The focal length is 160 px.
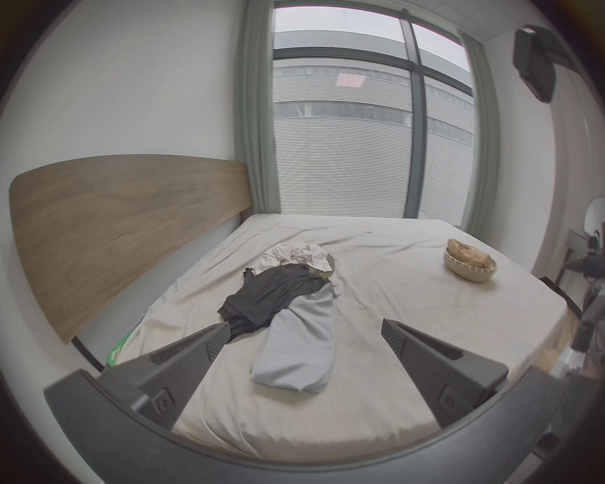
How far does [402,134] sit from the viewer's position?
126.1 cm

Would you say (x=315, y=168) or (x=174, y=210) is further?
(x=315, y=168)

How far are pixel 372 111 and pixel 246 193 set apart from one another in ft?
4.65

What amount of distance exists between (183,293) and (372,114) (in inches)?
74.42

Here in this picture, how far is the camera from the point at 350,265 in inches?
26.42

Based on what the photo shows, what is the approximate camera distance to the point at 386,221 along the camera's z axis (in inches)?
49.90

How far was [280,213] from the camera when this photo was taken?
151.9 centimetres

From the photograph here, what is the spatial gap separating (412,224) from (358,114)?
1110mm

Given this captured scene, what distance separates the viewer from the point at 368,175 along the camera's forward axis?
1.43m

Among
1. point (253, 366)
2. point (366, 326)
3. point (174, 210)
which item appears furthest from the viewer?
point (174, 210)

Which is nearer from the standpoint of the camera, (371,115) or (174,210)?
(174,210)

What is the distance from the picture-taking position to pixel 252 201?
1436 millimetres

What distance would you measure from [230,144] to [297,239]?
1.00 m

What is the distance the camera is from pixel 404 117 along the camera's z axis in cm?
118.8

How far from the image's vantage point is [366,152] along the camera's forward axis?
4.461 ft

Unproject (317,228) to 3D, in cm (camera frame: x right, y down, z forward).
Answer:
(10.6, -9.4, 108.3)

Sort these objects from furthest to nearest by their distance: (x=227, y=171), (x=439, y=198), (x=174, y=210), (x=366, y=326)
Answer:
(x=439, y=198)
(x=227, y=171)
(x=174, y=210)
(x=366, y=326)

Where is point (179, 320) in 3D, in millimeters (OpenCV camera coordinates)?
(-343, 217, 360)

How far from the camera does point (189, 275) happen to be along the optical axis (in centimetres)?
57.2

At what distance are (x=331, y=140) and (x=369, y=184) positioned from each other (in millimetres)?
557

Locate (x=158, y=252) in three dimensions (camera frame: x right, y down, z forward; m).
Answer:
(-0.529, 0.038, 0.476)

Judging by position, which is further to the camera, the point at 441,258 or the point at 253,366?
the point at 441,258

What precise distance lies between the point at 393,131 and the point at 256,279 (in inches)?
68.66
